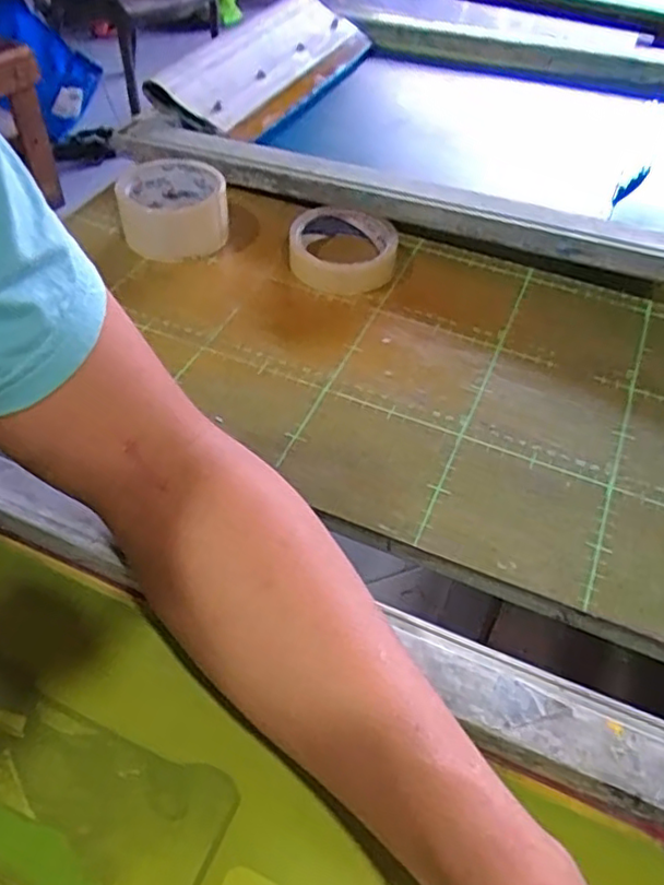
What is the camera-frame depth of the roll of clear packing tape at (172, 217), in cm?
60.0
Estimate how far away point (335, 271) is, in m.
0.573
